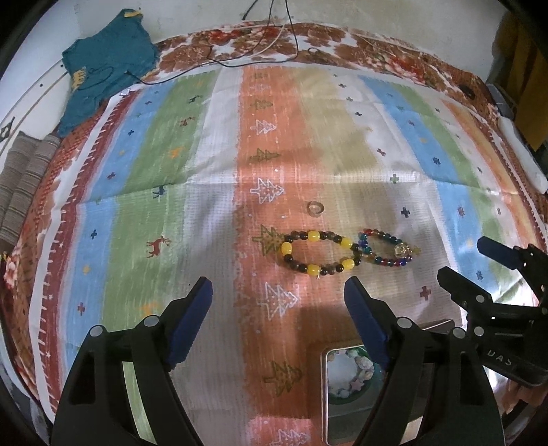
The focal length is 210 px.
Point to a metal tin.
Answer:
(325,405)

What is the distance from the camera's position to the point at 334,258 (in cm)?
22.9

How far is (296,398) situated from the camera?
15.6 centimetres

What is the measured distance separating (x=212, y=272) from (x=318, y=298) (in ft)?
0.38

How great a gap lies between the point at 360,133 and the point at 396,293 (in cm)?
26.3

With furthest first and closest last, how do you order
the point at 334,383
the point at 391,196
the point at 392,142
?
the point at 392,142 > the point at 391,196 > the point at 334,383

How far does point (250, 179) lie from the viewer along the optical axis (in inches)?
10.56

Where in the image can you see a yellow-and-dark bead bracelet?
(320, 252)

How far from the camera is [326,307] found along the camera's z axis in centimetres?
20.6

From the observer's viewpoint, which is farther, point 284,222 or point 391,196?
point 391,196

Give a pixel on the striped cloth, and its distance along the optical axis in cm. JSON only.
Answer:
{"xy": [171, 192], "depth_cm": 25.1}

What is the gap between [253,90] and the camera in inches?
14.43

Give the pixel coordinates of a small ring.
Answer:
(315,208)

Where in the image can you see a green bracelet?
(387, 236)

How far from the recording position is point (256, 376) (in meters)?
0.16

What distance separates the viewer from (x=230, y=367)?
0.17 m

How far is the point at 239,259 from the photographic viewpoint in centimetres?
22.0

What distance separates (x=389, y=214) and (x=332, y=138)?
5.94 inches

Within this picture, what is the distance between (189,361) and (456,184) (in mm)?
489

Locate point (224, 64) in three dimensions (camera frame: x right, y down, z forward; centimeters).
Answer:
(-14.5, -44.1, 43.6)

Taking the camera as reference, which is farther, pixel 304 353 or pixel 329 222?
pixel 329 222

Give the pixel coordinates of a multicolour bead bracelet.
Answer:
(387,253)

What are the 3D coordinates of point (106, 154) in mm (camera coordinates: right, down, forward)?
(-342, -143, 297)
